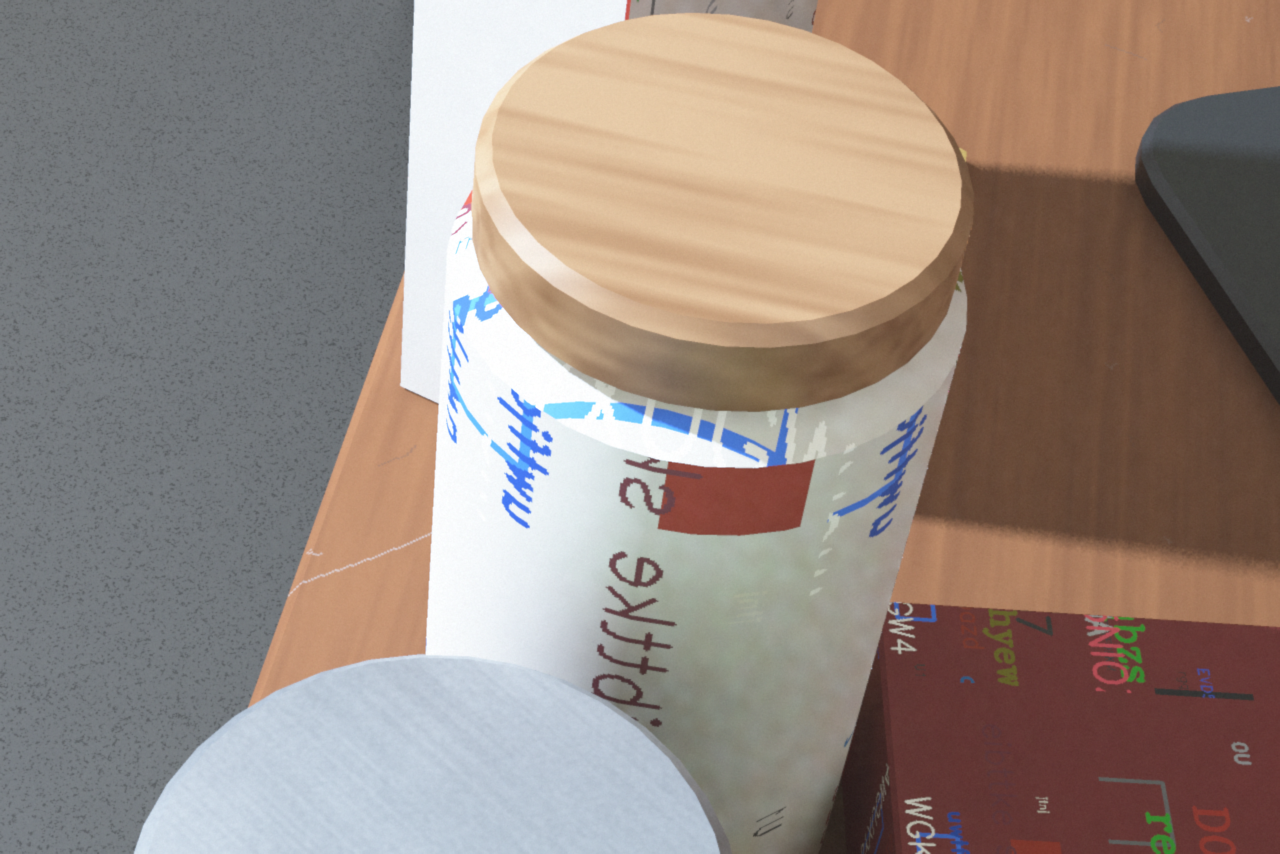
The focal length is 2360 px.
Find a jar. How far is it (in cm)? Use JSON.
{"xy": [698, 390], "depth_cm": 28.2}
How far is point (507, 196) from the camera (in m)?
0.29
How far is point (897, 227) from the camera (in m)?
0.29
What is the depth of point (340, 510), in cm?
43.8
